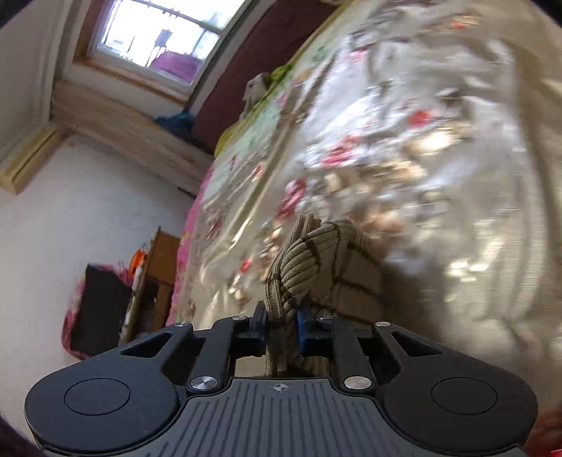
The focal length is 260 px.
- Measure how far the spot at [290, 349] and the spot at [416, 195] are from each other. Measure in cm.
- About 21.6 centimetres apart.
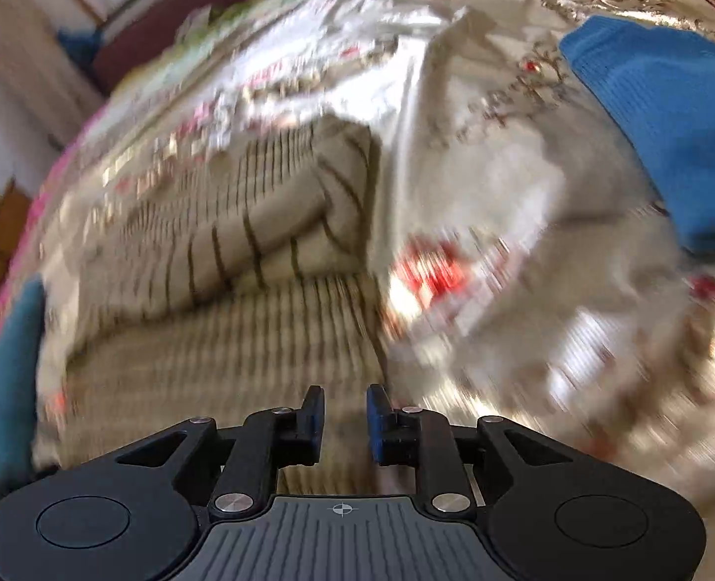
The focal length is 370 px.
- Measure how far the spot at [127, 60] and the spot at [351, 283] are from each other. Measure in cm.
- About 243.7 centimetres apart.
